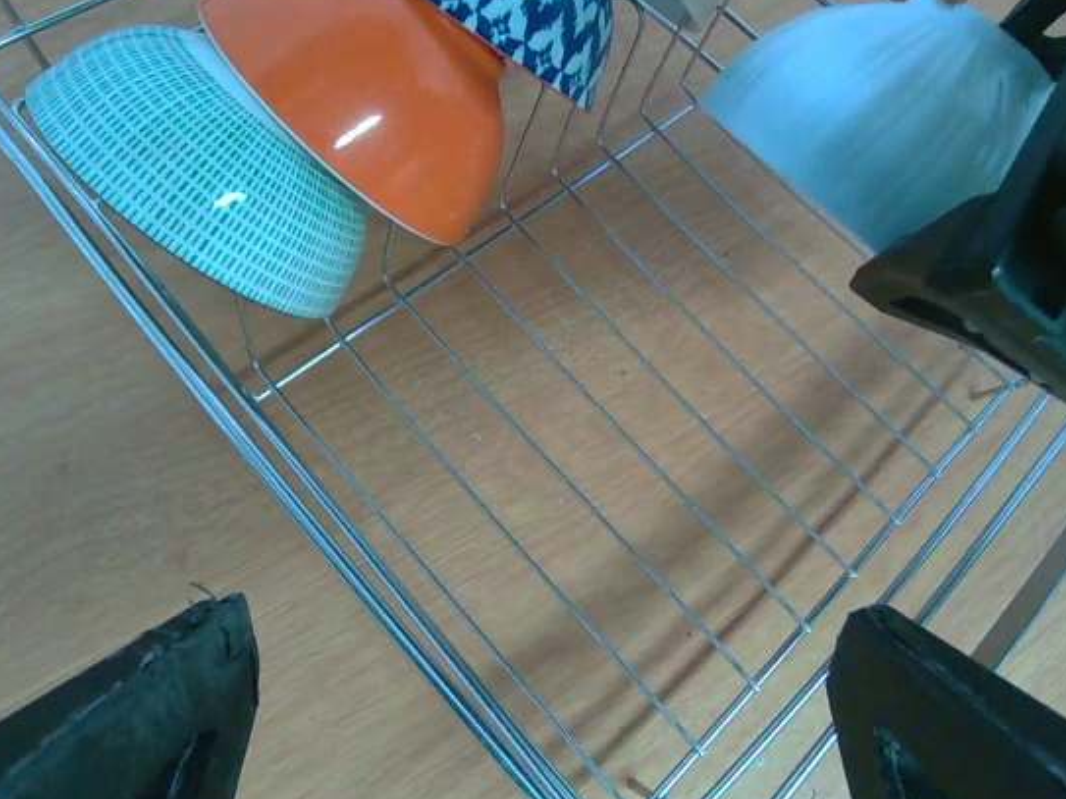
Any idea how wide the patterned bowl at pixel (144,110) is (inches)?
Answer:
1.9 inches
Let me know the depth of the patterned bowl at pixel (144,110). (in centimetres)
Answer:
20.2 centimetres
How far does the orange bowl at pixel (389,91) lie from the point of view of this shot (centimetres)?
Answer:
22.3 centimetres
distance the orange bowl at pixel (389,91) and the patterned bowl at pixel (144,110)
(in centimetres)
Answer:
6.6 centimetres
